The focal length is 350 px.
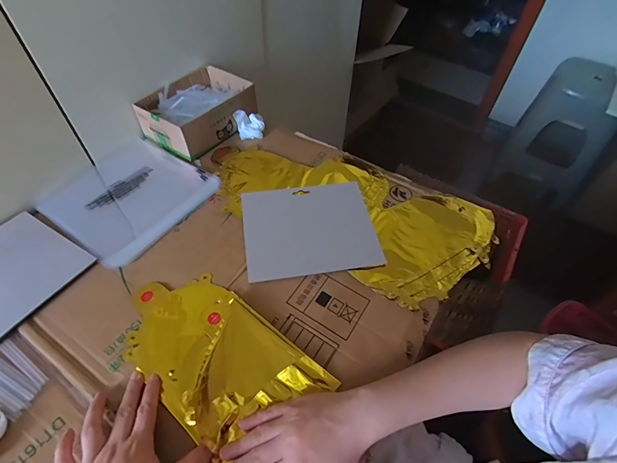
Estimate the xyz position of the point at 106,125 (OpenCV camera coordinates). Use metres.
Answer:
(-0.355, -0.185, 0.611)

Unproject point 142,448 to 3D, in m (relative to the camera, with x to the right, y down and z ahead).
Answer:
(-0.154, 0.202, 0.324)

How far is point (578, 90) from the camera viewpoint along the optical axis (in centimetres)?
165.2

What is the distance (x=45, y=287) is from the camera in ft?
1.488

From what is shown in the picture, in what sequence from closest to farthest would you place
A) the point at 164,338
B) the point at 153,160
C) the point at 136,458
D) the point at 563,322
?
the point at 136,458
the point at 164,338
the point at 153,160
the point at 563,322

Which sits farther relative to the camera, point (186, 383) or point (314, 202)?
point (314, 202)

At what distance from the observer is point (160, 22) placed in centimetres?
67.2

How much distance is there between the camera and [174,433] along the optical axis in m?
0.360

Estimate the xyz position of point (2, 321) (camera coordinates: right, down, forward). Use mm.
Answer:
(-375, 110, 427)

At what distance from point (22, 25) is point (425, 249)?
2.188 feet

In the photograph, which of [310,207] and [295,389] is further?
[310,207]

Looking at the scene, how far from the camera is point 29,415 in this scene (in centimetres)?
36.4

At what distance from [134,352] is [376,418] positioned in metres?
0.279

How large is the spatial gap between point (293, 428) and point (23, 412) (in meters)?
0.285

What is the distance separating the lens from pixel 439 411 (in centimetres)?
35.3

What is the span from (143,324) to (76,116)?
390mm

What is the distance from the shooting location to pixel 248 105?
2.170 ft

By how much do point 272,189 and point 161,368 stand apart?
1.057ft

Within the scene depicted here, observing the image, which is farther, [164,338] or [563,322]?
[563,322]

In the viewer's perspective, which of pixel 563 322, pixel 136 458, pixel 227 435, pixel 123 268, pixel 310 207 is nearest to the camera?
pixel 136 458

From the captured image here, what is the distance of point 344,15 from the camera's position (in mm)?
1131

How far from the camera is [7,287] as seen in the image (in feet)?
1.500

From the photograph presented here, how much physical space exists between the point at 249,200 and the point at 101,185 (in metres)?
0.292
